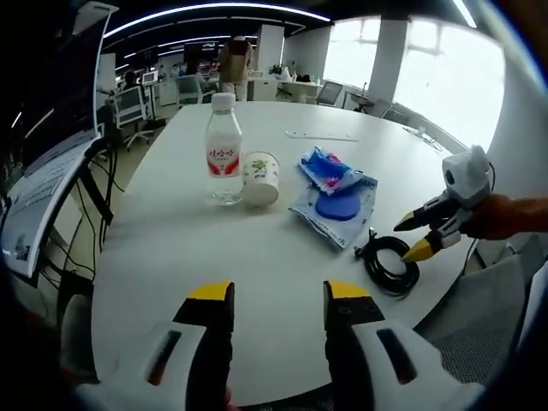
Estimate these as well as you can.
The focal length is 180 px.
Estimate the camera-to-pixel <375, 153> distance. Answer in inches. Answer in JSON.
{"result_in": 22.0}

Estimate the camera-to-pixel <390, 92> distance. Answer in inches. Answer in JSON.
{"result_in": 82.0}

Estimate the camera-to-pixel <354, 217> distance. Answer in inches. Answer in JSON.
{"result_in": 11.8}

